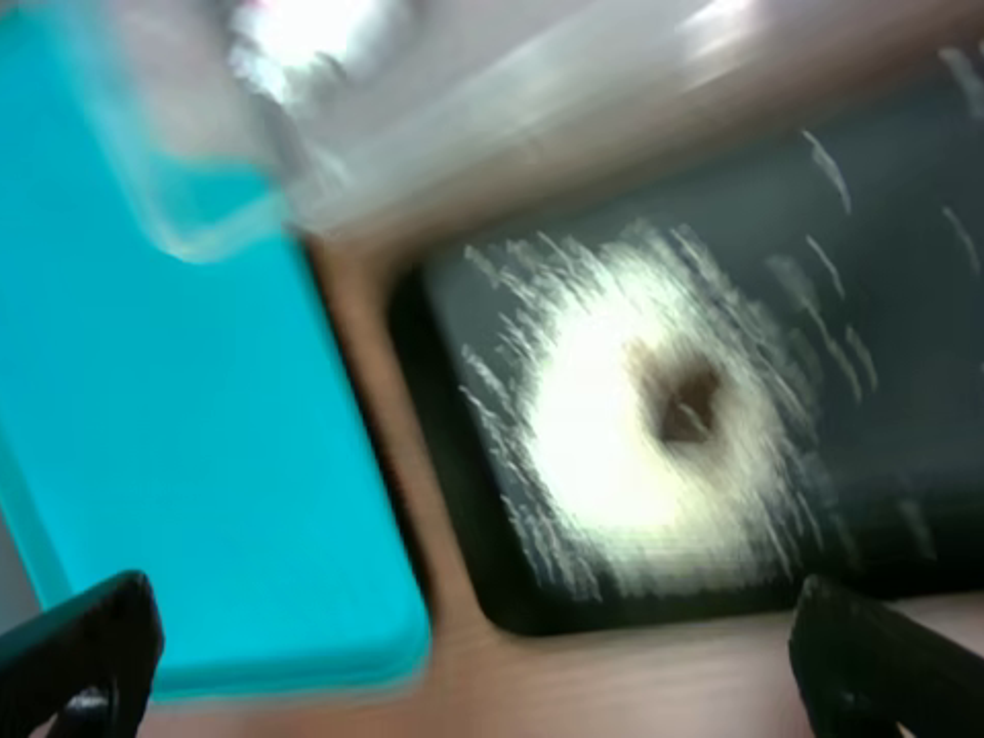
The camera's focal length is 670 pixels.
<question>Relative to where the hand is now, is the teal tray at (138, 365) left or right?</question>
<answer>left</answer>
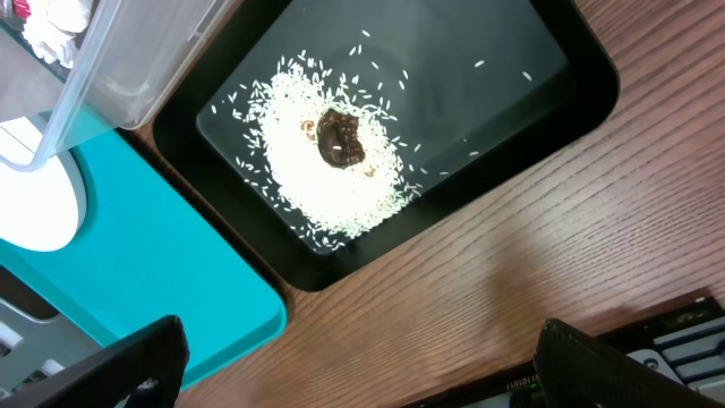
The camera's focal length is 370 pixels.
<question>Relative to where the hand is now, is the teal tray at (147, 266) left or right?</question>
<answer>left</answer>
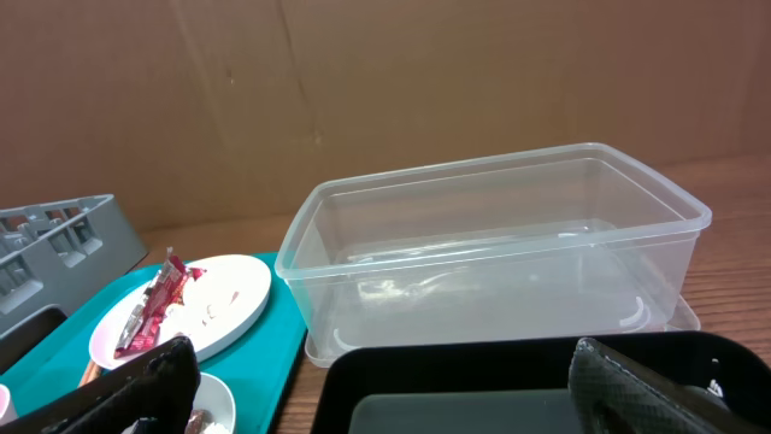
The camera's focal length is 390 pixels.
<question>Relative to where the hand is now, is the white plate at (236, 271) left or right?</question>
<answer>left</answer>
